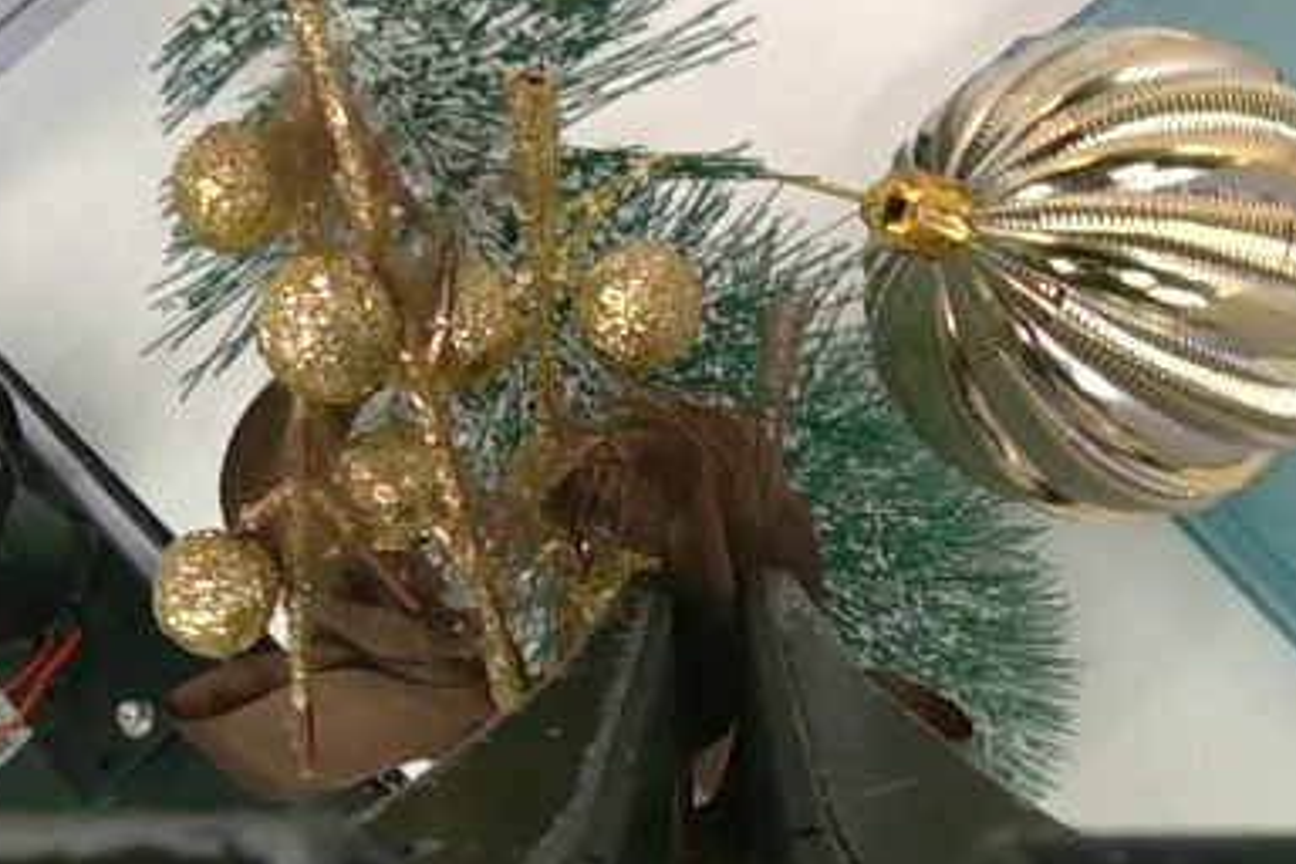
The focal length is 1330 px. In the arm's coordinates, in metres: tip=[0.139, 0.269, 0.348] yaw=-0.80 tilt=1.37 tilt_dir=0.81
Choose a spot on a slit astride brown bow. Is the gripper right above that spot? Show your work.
Slit astride brown bow: pixel (703, 501)
Going straight down, the gripper lands at: (706, 603)
Offset right in the picture ~ 0.001 m
Offset up in the picture ~ 0.009 m
Picture right, in the arm's axes = (cos(yaw), sin(yaw)) = (cos(-0.80), sin(-0.80)) = (0.697, -0.717)
Picture up, in the arm's axes = (-sin(yaw), cos(yaw)) = (0.717, 0.697)
Move = offset right * picture right + offset up * picture up = 0.001 * (0.697, -0.717) + 0.009 * (0.717, 0.697) = (0.007, 0.006) m
Goal = tip + move = (0.139, 0.269) + (0.007, 0.006) = (0.146, 0.275) m
Distance to move = sqrt(0.007**2 + 0.006**2) = 0.009 m
Lined up (within 0.02 m)? 0.009 < 0.02, so yes
